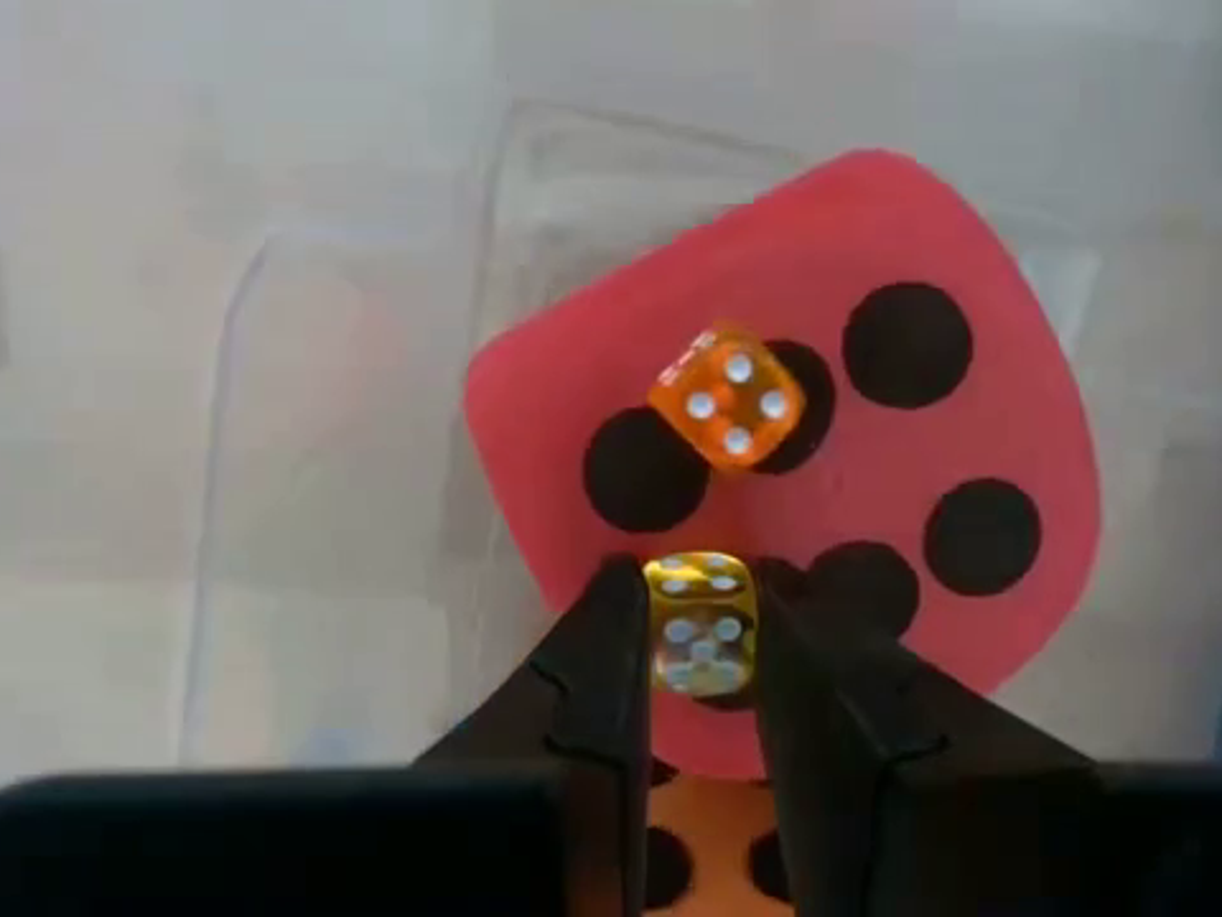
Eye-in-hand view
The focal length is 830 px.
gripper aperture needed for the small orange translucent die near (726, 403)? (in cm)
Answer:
1.7 cm.
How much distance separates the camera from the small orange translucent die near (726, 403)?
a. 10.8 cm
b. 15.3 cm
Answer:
a
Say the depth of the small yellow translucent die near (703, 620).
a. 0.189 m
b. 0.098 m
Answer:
b
